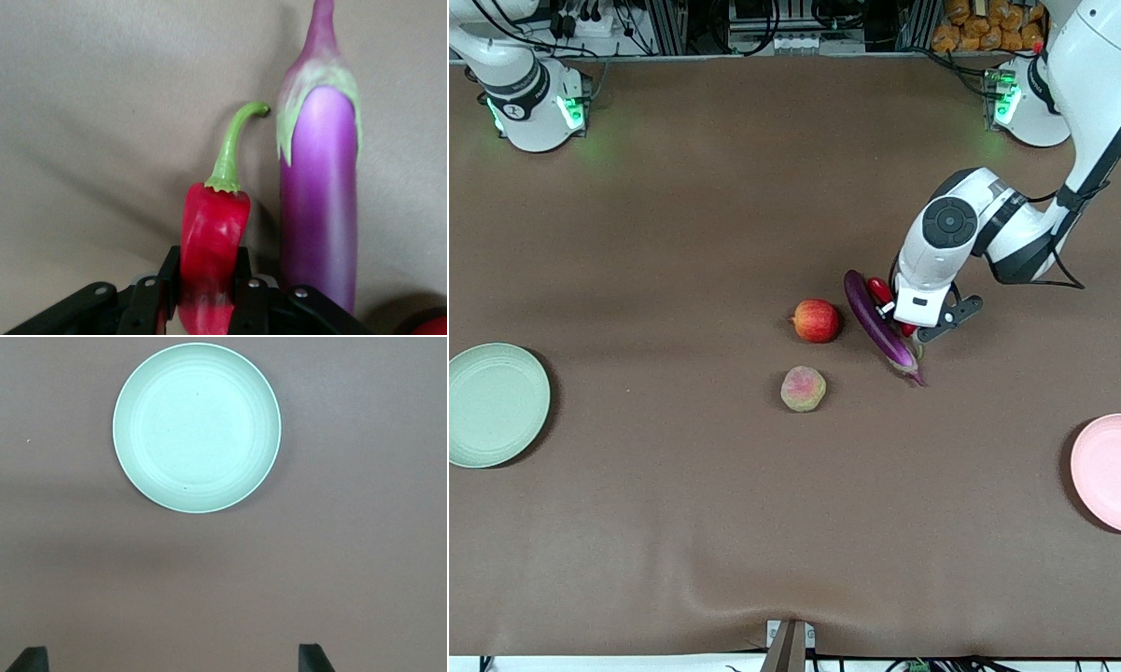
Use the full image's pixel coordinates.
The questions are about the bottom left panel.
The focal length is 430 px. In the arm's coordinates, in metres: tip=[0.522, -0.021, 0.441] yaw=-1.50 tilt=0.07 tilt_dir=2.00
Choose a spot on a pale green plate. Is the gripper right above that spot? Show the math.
Pale green plate: pixel (197, 428)
Spot straight below the gripper: (211, 500)
Offset right in the image ≈ -0.018 m
Offset up in the image ≈ 0.097 m
Image right, in the arm's axes = (cos(yaw), sin(yaw)) = (cos(-1.50), sin(-1.50)) = (0.071, -0.997)
Image up, in the arm's axes = (-sin(yaw), cos(yaw)) = (0.997, 0.071)
Move = offset right × image right + offset up × image up = -0.018 × (0.071, -0.997) + 0.097 × (0.997, 0.071) = (0.095, 0.025) m
Target = tip + move = (0.522, -0.021) + (0.095, 0.025) = (0.617, 0.004) m
Length of the move = √(0.095² + 0.025²) = 0.098 m
Lined up (within 0.02 m)? 0.098 ≥ 0.02, so no
